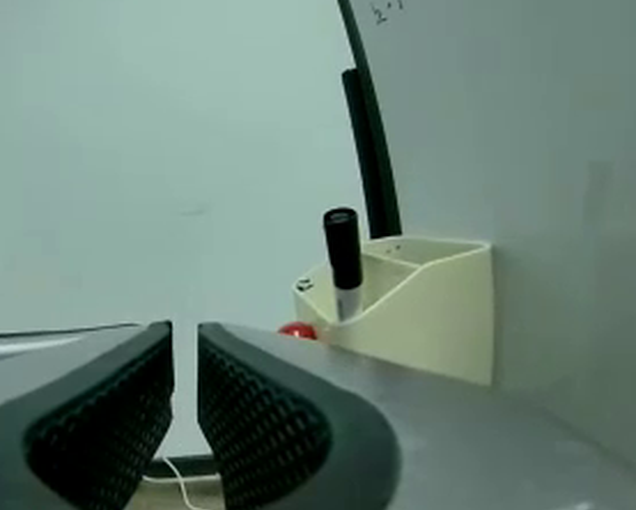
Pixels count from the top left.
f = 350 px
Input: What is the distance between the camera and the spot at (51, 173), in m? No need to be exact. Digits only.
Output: 1.18
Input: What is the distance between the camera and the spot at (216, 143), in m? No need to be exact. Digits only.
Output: 1.43
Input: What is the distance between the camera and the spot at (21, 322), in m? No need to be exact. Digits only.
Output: 1.21
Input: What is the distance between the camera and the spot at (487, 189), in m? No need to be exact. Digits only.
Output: 0.25
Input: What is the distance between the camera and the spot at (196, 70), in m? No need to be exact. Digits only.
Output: 1.37
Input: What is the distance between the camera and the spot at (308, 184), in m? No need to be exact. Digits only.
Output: 1.60
